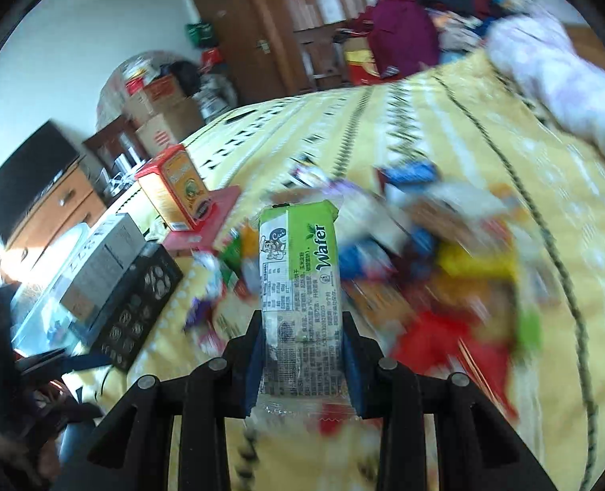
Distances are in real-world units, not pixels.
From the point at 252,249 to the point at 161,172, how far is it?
0.668 ft

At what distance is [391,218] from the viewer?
234mm

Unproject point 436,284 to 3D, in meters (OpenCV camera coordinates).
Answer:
(0.120, 0.033, 0.192)

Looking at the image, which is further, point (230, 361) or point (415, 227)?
point (415, 227)

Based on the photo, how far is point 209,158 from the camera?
68.4 cm

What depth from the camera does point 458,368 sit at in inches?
5.38

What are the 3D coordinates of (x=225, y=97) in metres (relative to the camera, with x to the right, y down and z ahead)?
(-0.792, -1.540, 2.098)

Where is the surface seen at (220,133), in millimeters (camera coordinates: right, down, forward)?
(-335, -468, 895)

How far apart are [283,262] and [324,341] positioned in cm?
4.0

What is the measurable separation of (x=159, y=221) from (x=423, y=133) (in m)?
0.638

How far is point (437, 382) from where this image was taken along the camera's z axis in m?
0.066

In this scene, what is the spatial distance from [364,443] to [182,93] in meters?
2.224

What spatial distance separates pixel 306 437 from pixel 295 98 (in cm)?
123.4

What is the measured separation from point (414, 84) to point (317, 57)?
1.081 m

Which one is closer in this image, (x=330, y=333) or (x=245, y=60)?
(x=330, y=333)

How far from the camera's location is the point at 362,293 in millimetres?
211

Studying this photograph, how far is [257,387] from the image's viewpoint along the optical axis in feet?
0.275

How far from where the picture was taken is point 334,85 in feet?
5.237

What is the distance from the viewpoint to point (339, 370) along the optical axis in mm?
94

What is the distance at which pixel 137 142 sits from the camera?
1.453m

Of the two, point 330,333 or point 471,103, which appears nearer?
point 330,333

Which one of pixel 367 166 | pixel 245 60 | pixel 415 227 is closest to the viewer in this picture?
pixel 415 227

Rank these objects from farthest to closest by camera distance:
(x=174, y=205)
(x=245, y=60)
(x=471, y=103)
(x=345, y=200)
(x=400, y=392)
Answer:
(x=245, y=60) → (x=471, y=103) → (x=174, y=205) → (x=345, y=200) → (x=400, y=392)
